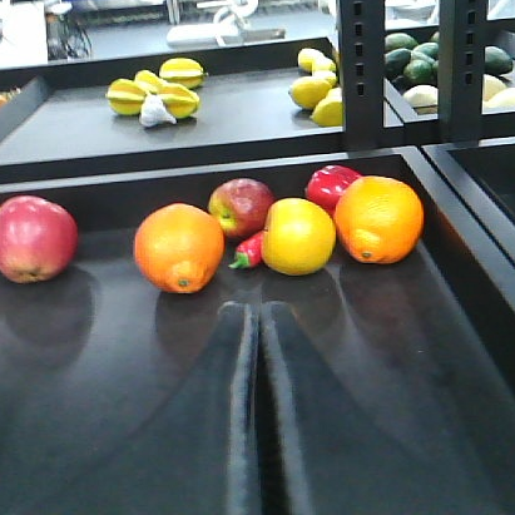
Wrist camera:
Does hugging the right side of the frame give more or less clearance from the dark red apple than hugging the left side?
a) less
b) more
b
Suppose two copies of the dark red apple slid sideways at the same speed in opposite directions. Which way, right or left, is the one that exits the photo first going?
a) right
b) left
b
